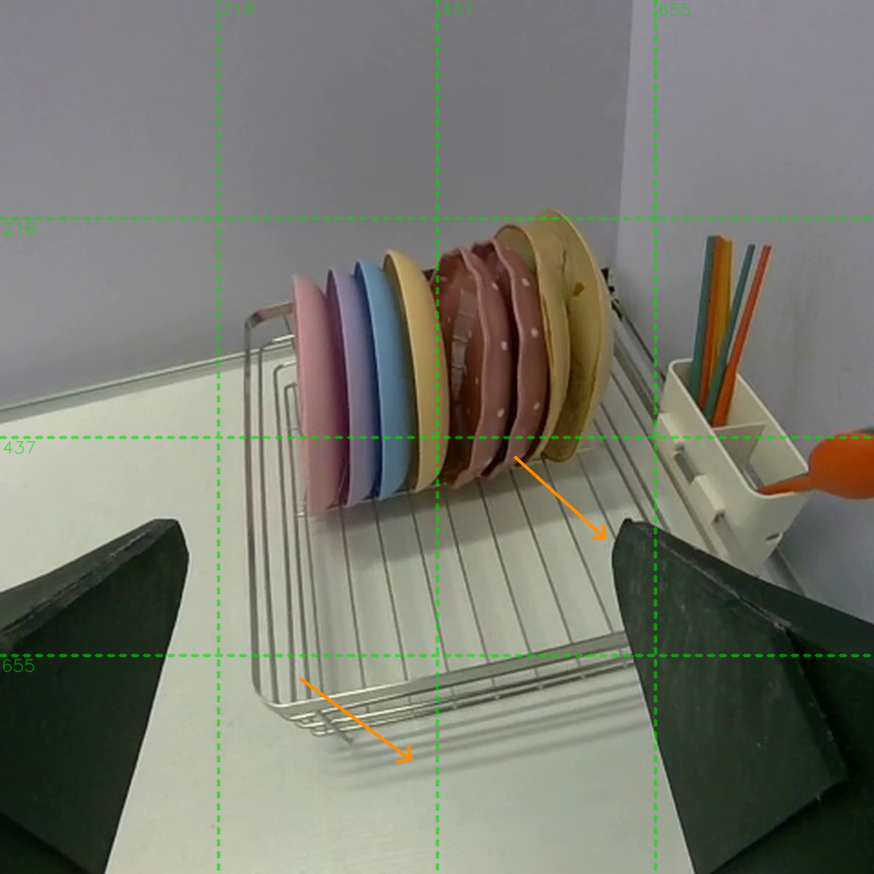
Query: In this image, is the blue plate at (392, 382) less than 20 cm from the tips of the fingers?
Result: No.
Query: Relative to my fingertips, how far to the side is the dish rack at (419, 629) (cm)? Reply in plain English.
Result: The left/right displacement of the dish rack at (419, 629) relative to the tool tip is 1.8 cm to the right.
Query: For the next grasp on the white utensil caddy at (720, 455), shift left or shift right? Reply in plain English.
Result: The side of the gripper that the white utensil caddy at (720, 455) is on is the right.
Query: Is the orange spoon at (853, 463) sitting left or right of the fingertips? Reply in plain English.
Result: Compared with the jaws, the orange spoon at (853, 463) is off to the right.
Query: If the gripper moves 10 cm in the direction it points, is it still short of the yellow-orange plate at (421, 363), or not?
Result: Yes.
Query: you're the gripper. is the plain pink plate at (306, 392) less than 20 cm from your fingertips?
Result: No.
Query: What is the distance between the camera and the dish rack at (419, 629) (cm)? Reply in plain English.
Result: The z-distance from the camera to the dish rack at (419, 629) is 54.7 cm.
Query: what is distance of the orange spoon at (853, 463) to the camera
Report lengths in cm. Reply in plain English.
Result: The distance from the camera to the orange spoon at (853, 463) is 36.9 cm.
